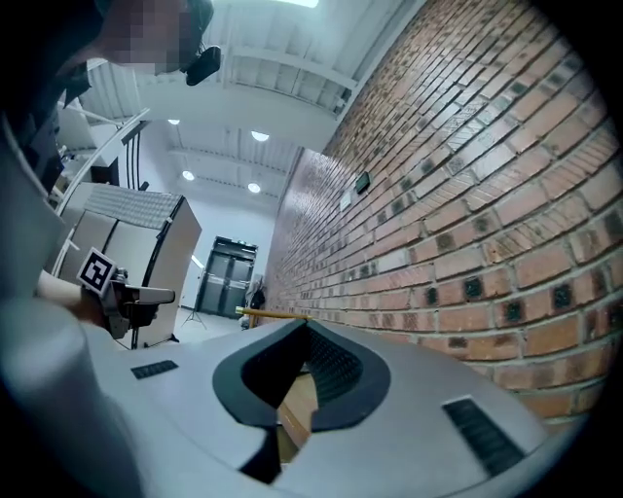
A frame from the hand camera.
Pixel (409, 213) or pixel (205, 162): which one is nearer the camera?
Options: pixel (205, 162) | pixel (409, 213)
pixel (409, 213)
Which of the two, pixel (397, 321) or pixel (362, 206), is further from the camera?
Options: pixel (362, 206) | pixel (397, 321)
pixel (362, 206)
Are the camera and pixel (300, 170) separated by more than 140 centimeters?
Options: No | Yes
Yes
